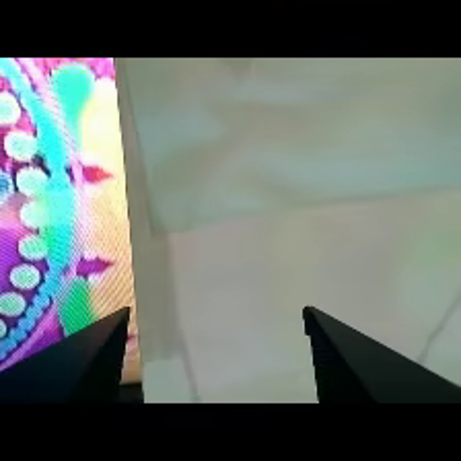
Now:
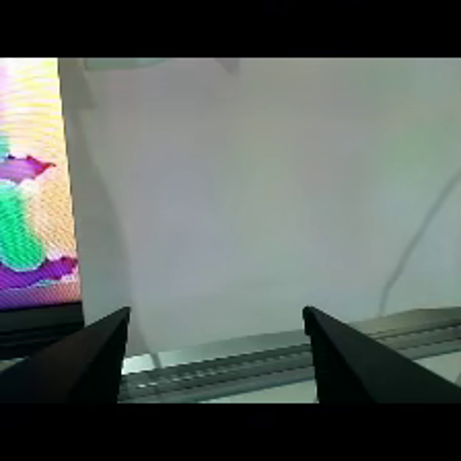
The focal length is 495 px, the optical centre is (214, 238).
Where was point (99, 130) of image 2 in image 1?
[161, 258]
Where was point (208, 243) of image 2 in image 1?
[253, 341]
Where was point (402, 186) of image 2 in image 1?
[430, 286]
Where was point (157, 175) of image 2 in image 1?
[209, 290]
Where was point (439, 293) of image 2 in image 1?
out of view
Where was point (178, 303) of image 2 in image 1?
[226, 390]
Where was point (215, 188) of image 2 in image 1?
[259, 297]
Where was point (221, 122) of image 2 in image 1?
[264, 245]
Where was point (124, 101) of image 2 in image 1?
[182, 235]
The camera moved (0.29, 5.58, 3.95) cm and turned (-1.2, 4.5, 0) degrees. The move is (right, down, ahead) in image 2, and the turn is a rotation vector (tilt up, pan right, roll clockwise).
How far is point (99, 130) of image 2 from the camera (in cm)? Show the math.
In image 1: (161, 258)
Lens distortion: small
With the camera's turn undone = (161, 258) rotated by (1.2, -4.5, 0) degrees = (121, 248)
Shift in y = 248 - 130 = 118 px
Pixels from centre = 248 - 238 = 10 px
Depth = (focal length × move down - pixels from centre × move ahead) / shift = (495 × 5.58 - 10 × 3.95) / 118 = (2762.1 - 39.5) / 118 = 2722.6 / 118 = 23.1 cm
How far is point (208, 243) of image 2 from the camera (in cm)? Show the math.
In image 1: (253, 341)
Lens distortion: small
With the camera's turn undone = (253, 341) rotated by (1.2, -4.5, 0) degrees = (214, 330)
Shift in y = 330 - 243 = 87 px
Pixels from centre = 330 - 238 = 92 px
Depth = (focal length × move down - pixels from centre × move ahead) / shift = (495 × 5.58 - 92 × 3.95) / 87 = (2762.1 - 363.4) / 87 = 2398.7 / 87 = 27.6 cm
